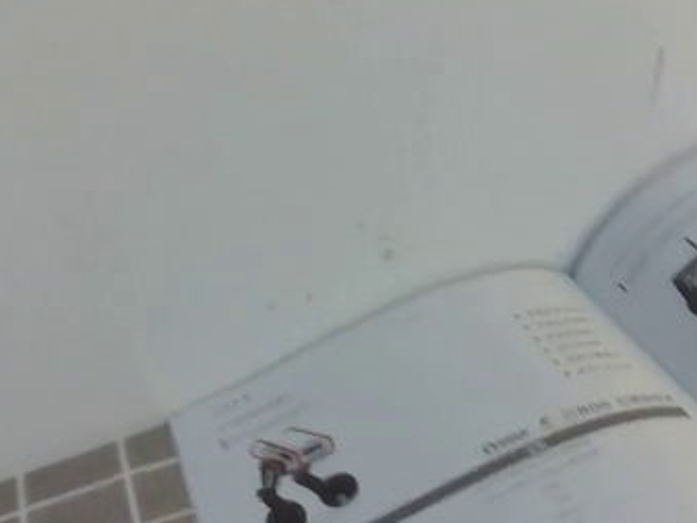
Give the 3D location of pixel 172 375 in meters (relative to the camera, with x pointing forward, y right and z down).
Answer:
(0.597, -0.084, 0.055)

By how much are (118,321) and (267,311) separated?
72mm

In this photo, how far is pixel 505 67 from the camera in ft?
1.877

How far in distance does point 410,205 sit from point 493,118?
5.6 centimetres

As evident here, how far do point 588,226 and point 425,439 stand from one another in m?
0.166

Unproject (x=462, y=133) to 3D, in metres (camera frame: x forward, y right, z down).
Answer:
(0.582, 0.053, -0.059)

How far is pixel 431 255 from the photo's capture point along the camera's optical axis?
0.614m

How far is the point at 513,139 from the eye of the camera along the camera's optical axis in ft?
1.952

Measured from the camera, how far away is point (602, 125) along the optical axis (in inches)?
23.98

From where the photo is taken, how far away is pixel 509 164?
1.976 ft

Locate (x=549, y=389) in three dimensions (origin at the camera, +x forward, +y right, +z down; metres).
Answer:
(0.543, 0.087, 0.056)

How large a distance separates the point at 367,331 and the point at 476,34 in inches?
6.10

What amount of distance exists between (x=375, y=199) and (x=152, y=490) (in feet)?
0.557

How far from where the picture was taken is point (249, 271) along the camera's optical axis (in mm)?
581

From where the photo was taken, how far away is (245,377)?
2.022 ft

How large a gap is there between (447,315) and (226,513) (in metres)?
0.149

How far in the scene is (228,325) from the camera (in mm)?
593

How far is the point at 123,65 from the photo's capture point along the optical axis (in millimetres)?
505
